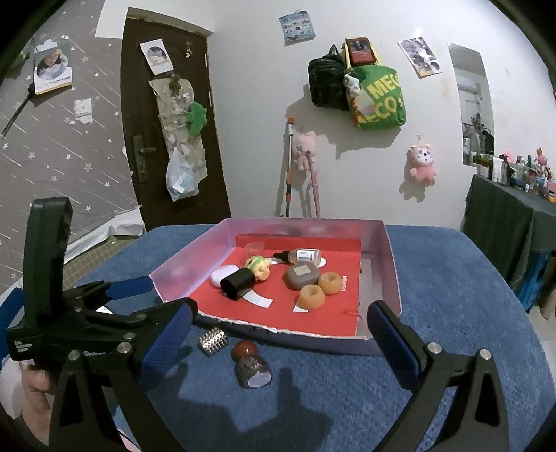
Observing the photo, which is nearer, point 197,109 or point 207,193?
point 197,109

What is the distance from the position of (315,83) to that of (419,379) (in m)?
1.282

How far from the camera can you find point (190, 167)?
110.7cm

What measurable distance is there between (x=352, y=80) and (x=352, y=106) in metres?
0.159

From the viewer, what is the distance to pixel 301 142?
1.209 m

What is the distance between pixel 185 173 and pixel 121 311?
3.248 feet

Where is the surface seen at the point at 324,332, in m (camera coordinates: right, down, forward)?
(0.053, 0.106, 0.228)

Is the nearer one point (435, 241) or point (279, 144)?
point (435, 241)

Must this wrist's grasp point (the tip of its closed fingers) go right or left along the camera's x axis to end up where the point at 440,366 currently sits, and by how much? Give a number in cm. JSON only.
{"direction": "right", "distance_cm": 5.6}

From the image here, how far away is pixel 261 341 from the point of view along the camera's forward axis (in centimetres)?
23.2

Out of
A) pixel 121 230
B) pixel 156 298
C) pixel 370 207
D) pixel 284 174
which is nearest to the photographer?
pixel 156 298

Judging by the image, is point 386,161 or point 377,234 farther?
point 386,161

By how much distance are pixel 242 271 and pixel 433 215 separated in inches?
55.39

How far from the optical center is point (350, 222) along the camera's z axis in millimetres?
357

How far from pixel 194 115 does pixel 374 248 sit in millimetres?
1303

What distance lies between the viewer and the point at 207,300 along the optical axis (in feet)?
1.009

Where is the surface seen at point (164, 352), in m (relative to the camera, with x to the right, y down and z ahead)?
(-0.049, 0.048, 0.072)

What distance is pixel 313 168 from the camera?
4.225 feet

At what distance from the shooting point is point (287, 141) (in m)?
1.325

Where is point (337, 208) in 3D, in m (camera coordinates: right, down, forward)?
(0.409, -0.228, 1.418)

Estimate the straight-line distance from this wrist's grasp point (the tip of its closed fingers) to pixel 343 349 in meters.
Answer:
0.119

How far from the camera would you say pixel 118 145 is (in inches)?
27.84

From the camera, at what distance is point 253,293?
316 mm

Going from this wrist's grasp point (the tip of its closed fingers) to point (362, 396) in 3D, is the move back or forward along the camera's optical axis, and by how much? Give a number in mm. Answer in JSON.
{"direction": "forward", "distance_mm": 21}

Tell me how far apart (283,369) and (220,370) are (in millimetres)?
70

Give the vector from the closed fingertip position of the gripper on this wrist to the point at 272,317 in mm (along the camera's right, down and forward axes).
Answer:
(-9, 63, 137)

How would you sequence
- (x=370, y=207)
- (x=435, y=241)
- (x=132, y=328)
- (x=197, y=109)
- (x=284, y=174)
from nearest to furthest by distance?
1. (x=132, y=328)
2. (x=435, y=241)
3. (x=197, y=109)
4. (x=370, y=207)
5. (x=284, y=174)
